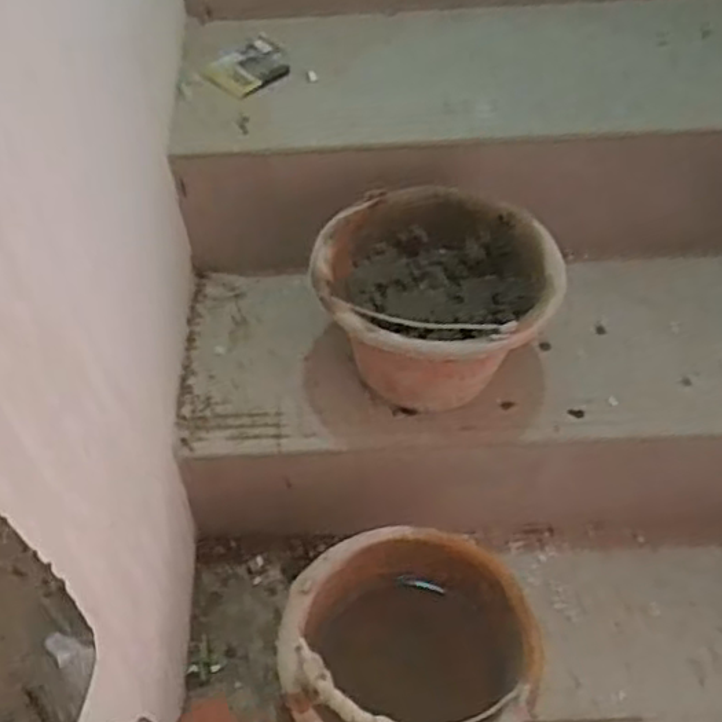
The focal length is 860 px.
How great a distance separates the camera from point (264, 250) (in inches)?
42.88

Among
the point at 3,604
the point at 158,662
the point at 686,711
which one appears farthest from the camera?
the point at 686,711

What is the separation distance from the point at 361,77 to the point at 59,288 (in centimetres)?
59.8

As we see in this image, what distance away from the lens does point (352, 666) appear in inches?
40.12

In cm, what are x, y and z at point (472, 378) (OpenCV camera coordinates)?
(11.6, 2.0, 92.6)

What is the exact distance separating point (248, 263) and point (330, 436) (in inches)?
10.95

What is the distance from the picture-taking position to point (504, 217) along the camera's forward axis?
0.948 metres

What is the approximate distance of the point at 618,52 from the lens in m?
1.080

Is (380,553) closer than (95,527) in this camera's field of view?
No

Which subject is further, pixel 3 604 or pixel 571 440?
pixel 571 440

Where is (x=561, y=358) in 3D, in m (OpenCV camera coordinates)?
(0.226, -0.001, 1.004)

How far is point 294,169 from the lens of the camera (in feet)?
3.380

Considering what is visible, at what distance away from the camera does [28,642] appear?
1.152 feet

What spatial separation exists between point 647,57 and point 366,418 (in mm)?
543

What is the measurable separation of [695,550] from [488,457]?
0.971ft

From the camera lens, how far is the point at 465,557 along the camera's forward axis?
35.79 inches

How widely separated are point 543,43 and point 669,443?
50.1 cm

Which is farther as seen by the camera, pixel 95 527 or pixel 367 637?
pixel 367 637

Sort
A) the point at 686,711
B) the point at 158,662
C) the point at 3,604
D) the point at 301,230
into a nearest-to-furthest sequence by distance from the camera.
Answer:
1. the point at 3,604
2. the point at 158,662
3. the point at 686,711
4. the point at 301,230

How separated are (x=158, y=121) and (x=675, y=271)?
62.9 centimetres

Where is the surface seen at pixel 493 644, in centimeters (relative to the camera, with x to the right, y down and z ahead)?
(14.0, 30.4, 91.8)

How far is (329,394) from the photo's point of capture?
970 mm

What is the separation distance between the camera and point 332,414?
3.132 ft
